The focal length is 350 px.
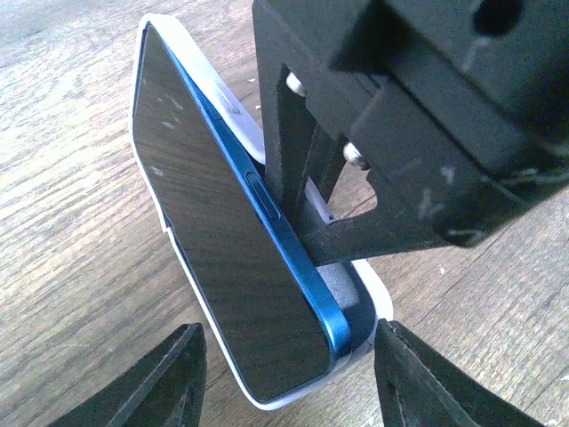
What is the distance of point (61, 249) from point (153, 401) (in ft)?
0.49

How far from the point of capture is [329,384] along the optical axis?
0.491 ft

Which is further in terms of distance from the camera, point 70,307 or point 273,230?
point 70,307

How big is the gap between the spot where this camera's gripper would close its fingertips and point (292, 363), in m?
0.01

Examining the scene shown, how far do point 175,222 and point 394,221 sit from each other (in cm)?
12.4

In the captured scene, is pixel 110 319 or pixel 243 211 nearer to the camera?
pixel 243 211

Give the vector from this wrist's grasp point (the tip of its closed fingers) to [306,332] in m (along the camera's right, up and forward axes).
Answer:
(0.004, 0.003, 0.001)

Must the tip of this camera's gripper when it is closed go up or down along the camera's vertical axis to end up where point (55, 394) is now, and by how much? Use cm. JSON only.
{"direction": "down", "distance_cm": 4.2}

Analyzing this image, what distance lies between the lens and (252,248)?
4.31 inches

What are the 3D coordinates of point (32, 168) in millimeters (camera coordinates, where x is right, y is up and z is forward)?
(-149, 28, 201)

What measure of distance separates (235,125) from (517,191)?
9.3cm

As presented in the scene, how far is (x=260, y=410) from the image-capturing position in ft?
0.48

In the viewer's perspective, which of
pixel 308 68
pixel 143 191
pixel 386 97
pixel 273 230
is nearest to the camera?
pixel 386 97

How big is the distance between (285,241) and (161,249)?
10.3 cm

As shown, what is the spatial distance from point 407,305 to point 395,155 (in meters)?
0.14

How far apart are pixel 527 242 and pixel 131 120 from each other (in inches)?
8.48

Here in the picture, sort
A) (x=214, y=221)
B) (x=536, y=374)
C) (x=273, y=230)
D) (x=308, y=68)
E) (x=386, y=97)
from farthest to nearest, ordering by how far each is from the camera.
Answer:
(x=536, y=374) → (x=214, y=221) → (x=273, y=230) → (x=308, y=68) → (x=386, y=97)

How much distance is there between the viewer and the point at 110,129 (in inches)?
8.44

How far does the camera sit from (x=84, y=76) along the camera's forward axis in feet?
0.77

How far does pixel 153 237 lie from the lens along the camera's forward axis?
18.1 cm

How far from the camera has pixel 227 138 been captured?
0.366 ft

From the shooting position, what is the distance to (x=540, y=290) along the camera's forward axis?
0.17 metres

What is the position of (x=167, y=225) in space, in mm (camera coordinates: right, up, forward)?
(-61, -4, 175)

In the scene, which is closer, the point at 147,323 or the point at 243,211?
the point at 243,211

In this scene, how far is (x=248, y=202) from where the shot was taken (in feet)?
0.34

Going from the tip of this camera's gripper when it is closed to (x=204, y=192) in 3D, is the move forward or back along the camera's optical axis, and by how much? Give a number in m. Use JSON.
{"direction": "forward", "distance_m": 0.034}

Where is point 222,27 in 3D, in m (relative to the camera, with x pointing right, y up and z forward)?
(-0.049, 0.142, 0.258)
